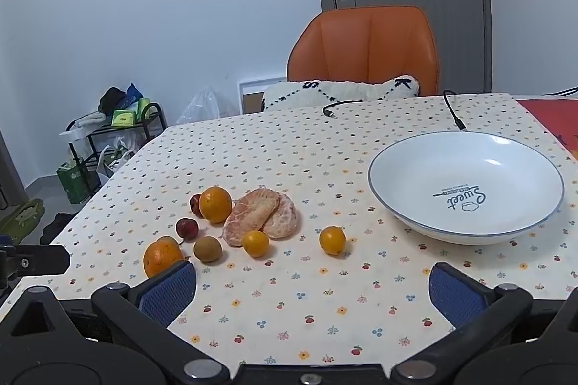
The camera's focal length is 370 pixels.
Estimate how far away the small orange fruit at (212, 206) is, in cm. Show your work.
Physical size ≈ 3.8 cm
Edge pixels: (204, 217), (226, 191)
Size in the image = √((226 - 204)² + (217 - 191)²) = 34 px
Depth = focal length × physical size / size in the image = 370 × 3.8 / 34 = 41.4 cm
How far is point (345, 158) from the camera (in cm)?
49.9
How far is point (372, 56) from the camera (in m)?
1.073
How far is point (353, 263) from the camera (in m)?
0.319
